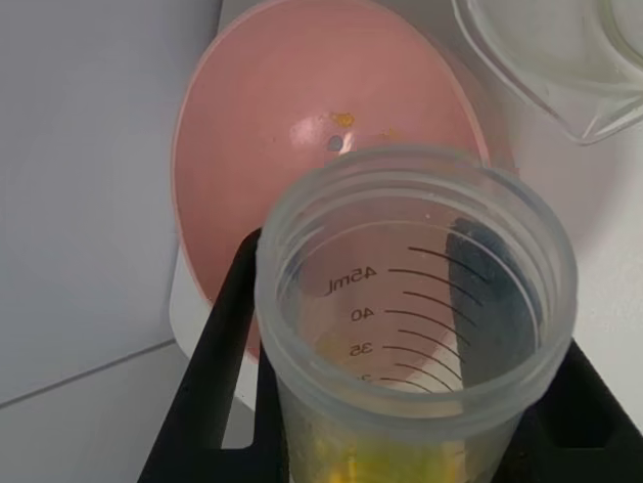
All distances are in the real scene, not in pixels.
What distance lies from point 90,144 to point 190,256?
3.43 inches

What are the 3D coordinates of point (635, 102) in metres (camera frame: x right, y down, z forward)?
(0.115, -0.050, 0.243)

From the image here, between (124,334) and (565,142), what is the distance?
28.0 centimetres

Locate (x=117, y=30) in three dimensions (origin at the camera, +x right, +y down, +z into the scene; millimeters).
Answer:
(-95, -98, 310)

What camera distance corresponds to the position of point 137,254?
1.270 feet

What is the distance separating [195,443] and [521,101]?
23.0 centimetres

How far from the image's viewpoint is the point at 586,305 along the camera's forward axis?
270mm

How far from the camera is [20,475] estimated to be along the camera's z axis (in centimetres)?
38.7

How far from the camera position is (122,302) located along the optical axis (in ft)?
1.291

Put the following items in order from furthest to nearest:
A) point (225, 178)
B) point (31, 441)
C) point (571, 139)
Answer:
point (31, 441) → point (225, 178) → point (571, 139)

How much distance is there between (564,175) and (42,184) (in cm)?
23.6

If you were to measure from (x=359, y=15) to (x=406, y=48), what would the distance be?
23 mm

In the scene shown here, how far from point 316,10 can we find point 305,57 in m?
0.039

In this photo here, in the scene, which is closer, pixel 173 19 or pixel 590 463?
pixel 590 463

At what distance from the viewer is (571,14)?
0.794 feet

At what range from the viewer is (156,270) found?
0.407m

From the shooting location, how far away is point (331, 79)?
28.5 cm

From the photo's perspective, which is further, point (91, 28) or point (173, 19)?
point (173, 19)

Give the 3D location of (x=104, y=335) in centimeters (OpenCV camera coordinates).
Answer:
(-13.1, 5.7, 39.4)

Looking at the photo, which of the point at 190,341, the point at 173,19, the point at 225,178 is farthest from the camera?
the point at 190,341

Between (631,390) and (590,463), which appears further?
(631,390)

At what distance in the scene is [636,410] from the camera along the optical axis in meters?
0.264

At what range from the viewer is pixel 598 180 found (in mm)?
258
